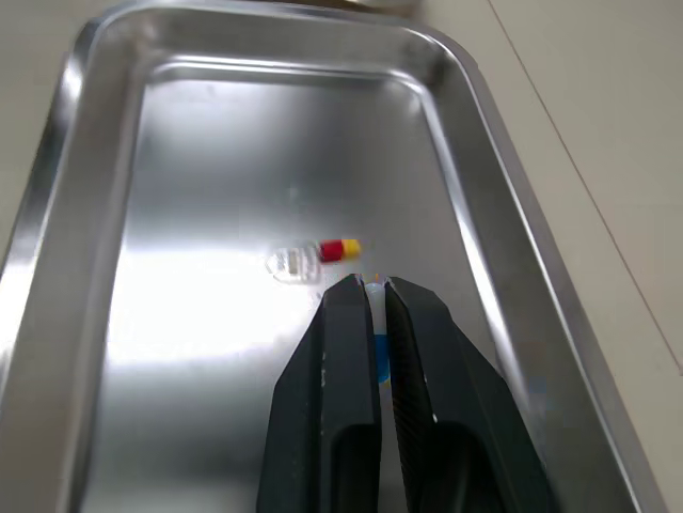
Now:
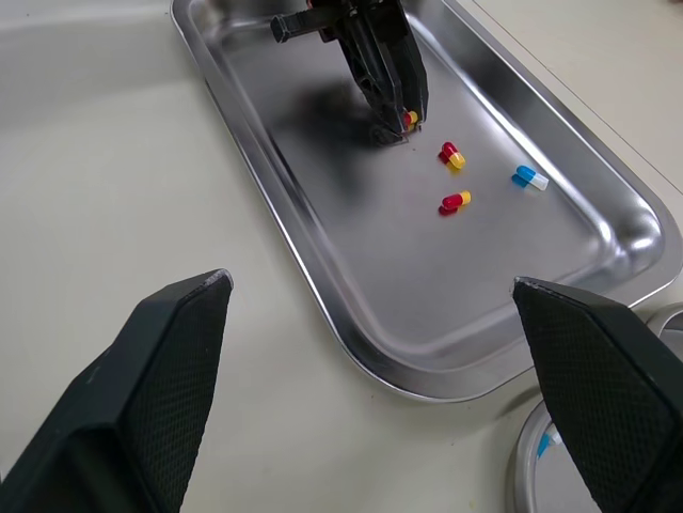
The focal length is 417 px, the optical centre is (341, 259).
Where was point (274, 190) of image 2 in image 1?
out of view
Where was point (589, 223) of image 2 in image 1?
out of view
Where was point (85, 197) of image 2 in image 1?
out of view
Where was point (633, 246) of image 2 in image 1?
out of view
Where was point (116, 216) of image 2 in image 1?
out of view
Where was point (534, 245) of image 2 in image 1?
out of view
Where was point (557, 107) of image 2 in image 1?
[568, 306]
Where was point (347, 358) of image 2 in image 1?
out of view
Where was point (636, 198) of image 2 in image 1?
out of view
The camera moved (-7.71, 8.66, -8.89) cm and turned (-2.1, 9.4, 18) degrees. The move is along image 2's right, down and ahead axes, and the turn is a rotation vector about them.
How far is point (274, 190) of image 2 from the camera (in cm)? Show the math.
In image 1: out of view, so can't triangulate
Estimated depth ≈ 19.4 cm
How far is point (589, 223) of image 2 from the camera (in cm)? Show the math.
In image 1: out of view, so can't triangulate
Estimated depth ≈ 25.0 cm
